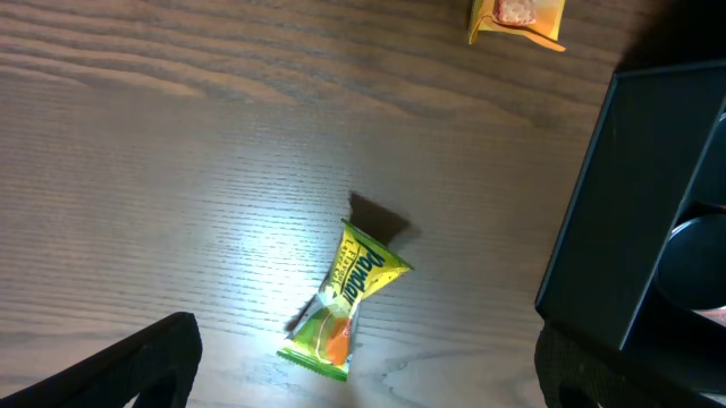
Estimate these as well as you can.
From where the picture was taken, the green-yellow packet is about 24.7 cm away.
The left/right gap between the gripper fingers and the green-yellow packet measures 1.2 cm left.
